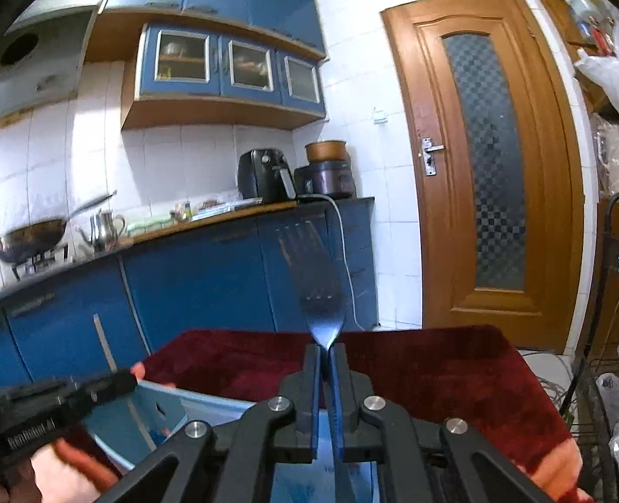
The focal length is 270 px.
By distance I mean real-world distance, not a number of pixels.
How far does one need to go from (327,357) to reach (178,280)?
687 millimetres

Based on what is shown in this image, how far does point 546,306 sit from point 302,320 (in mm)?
1158

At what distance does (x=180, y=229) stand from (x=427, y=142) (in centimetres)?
107.5

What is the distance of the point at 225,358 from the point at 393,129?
4.356 feet

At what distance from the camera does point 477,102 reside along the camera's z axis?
0.902 metres

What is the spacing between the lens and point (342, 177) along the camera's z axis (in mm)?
1345

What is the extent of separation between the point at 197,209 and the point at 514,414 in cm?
134.8

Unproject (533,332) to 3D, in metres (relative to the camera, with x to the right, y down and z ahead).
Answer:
(1.087, 0.356, 0.920)

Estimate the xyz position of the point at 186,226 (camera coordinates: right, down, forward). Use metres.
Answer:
(-0.330, -0.075, 0.668)

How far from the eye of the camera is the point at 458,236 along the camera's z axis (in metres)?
1.104

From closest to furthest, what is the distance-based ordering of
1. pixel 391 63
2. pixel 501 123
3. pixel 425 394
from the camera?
pixel 425 394 → pixel 501 123 → pixel 391 63

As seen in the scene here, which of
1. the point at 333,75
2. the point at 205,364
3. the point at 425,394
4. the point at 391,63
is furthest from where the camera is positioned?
the point at 333,75

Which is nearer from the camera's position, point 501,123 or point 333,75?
point 501,123

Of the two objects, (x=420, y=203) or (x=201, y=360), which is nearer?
(x=201, y=360)

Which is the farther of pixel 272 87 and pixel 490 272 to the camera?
pixel 272 87

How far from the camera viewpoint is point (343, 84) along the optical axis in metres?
1.368

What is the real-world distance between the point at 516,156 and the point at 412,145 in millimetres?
513

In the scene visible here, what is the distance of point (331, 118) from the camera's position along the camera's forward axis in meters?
1.481

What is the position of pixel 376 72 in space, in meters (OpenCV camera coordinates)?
(0.352, -1.005, 1.214)

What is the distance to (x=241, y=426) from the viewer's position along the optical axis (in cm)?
6.3

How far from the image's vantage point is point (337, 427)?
2.67 inches

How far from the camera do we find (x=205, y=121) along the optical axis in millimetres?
1187

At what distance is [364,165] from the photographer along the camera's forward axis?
56.28 inches
